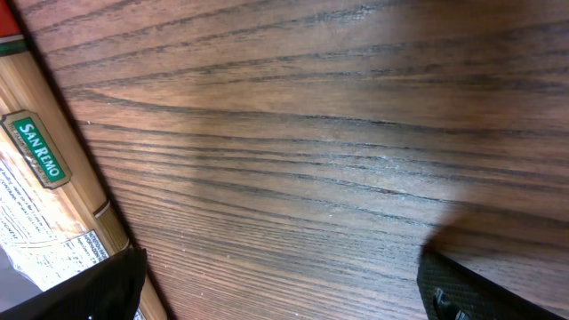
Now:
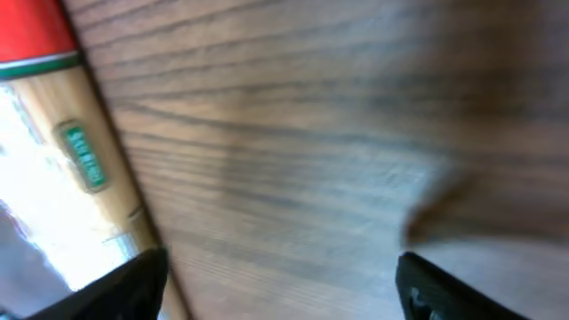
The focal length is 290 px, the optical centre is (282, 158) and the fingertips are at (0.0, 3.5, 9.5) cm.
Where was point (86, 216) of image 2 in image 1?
[45, 214]
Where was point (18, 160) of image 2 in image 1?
out of view
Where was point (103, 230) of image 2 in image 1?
[66, 228]
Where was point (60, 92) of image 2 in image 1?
[4, 79]
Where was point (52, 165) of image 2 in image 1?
[5, 160]
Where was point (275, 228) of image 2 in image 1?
[251, 220]
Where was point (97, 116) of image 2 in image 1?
[52, 106]
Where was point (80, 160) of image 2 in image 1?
[35, 154]
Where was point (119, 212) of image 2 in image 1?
[83, 209]
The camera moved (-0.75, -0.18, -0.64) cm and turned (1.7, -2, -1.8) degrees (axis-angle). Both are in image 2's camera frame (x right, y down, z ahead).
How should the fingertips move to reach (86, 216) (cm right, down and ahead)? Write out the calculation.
Same point in image 1: (45, 214)
Lens distortion: small
Corrected for the turn = (45, 214) rotated by (-1.7, 2, 1.8) degrees = (58, 214)
Parallax in x = 58 - 86 = -28 px
Pixels from centre = 58 - 282 = -224 px
Depth = (focal length * move right - pixels from centre * move ahead) / parallax = (290 * (-0.75) - (-224) * (-0.64)) / (-28) = (-217.5 - 143.36) / (-28) = -360.86 / (-28) = 12.9 cm
Right of the camera = (x - centre x) * depth / focal length = (86 - 282) * 12.9 / 290 = -8.7 cm
Down from the camera = (y - centre y) * depth / focal length = (216 - 158) * 12.9 / 290 = 2.6 cm
From the fingertips = (right, down, depth) - fingertips = (-8.7, 2.6, 12.9) - (0.0, 3.5, 9.5) = (-8.7, -0.9, 3.4) cm
Would the fingertips close on that exact spot? no
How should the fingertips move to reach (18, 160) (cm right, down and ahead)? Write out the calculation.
Same point in image 1: out of view, so can't triangulate
Estimated depth ~ 11.4 cm
Right of the camera = (x - centre x) * depth / focal length = (18 - 282) * 11.4 / 290 = -10.4 cm
Down from the camera = (y - centre y) * depth / focal length = (160 - 158) * 11.4 / 290 = 0.1 cm
From the fingertips = (right, down, depth) - fingertips = (-10.4, 0.1, 11.4) - (0.0, 3.5, 9.5) = (-10.4, -3.4, 1.9) cm
Would the fingertips close on that exact spot? no
